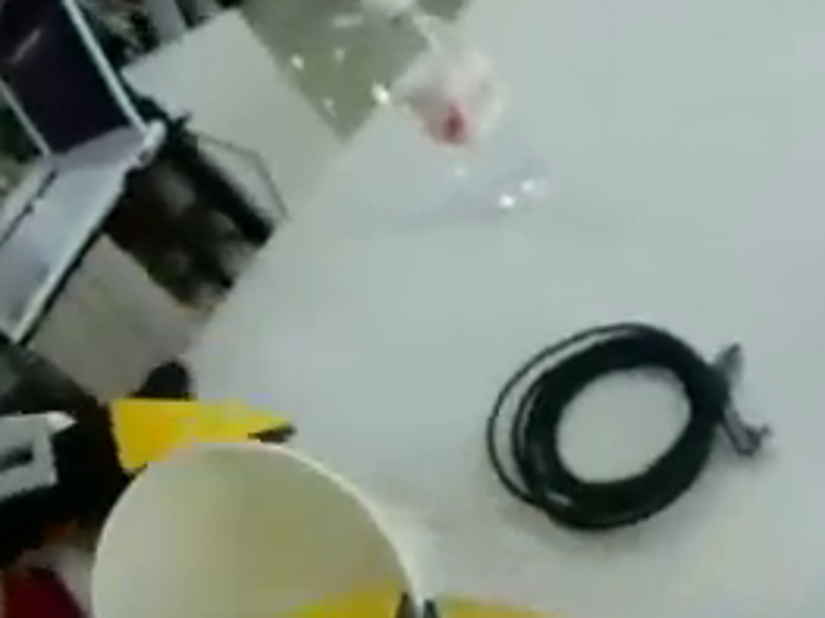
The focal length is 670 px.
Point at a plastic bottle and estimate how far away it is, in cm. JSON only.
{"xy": [450, 89], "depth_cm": 39.4}
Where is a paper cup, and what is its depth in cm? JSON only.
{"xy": [227, 538], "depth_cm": 13.4}
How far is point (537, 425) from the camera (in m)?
0.321
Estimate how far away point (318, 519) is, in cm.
12.7
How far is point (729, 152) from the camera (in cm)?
37.1
